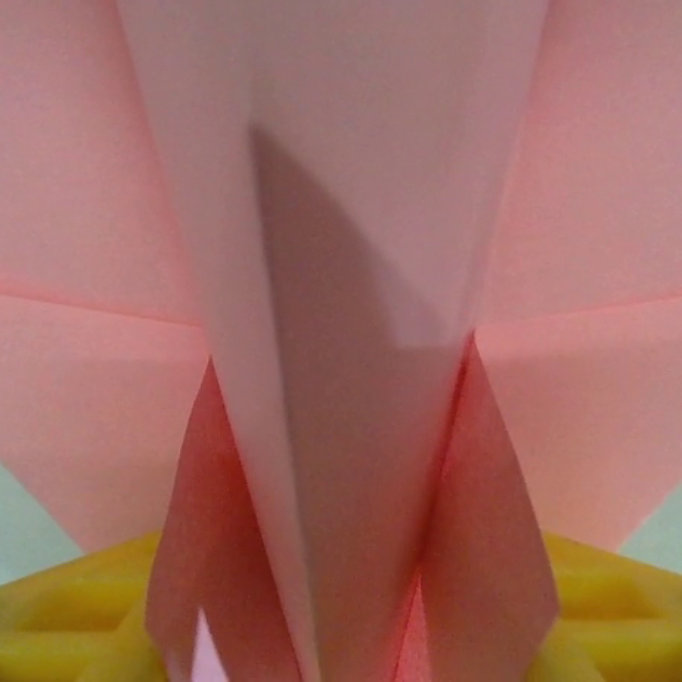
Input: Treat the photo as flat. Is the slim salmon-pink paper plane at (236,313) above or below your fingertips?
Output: above
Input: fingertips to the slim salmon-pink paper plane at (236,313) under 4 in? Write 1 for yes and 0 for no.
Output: 1
